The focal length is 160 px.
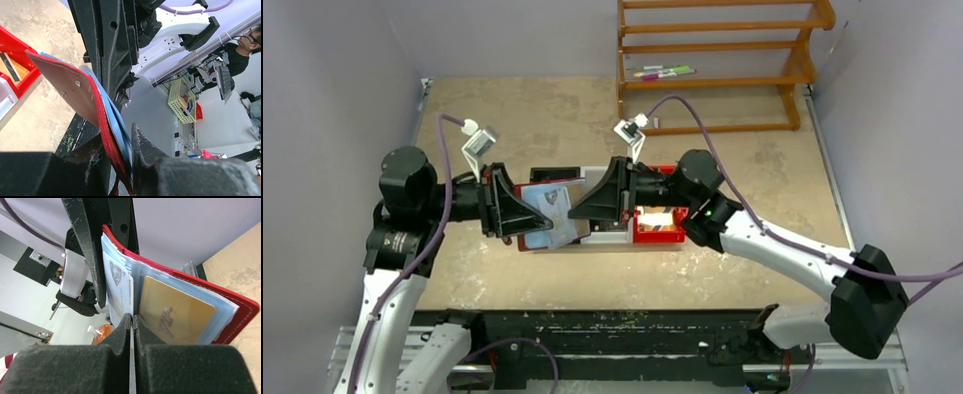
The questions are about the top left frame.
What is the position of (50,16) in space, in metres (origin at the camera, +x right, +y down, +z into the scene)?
(-0.323, -0.324, 0.614)

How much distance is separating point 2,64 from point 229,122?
318.3 cm

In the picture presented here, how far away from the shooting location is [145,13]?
279mm

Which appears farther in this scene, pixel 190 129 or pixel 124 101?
pixel 190 129

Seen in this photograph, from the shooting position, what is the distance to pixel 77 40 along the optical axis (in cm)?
66.6

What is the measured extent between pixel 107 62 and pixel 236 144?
2.973m

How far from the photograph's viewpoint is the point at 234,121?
274.2cm

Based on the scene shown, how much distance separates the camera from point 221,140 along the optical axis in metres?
2.724

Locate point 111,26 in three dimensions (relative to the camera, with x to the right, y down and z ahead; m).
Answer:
(-0.021, -0.075, 0.163)

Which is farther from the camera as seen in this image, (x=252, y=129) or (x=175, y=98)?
(x=252, y=129)

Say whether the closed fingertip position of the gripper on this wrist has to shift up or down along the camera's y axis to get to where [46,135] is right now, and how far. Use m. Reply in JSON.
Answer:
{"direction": "down", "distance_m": 0.072}

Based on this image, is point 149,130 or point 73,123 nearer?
point 73,123

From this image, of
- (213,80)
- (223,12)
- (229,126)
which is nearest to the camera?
(223,12)

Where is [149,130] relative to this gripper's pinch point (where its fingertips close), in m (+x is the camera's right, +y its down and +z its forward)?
(0.088, 0.121, 0.600)

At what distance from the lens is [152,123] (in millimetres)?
789

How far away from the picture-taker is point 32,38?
51.8cm

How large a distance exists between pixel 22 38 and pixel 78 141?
36.7 cm

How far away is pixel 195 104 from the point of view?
110.6cm

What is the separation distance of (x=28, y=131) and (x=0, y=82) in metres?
0.134

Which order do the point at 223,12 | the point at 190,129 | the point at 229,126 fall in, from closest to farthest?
the point at 223,12, the point at 229,126, the point at 190,129

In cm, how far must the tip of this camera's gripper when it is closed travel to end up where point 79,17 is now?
11.9

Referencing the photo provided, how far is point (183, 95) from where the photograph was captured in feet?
3.534

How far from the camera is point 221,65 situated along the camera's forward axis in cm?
77.8

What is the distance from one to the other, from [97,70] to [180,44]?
40.4cm

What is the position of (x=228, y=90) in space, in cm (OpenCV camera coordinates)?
(50.8, -4.5, 83.2)

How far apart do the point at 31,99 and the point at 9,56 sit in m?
0.130

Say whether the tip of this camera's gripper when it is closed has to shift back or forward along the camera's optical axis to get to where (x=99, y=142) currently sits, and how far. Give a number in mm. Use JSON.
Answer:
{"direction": "back", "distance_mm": 54}
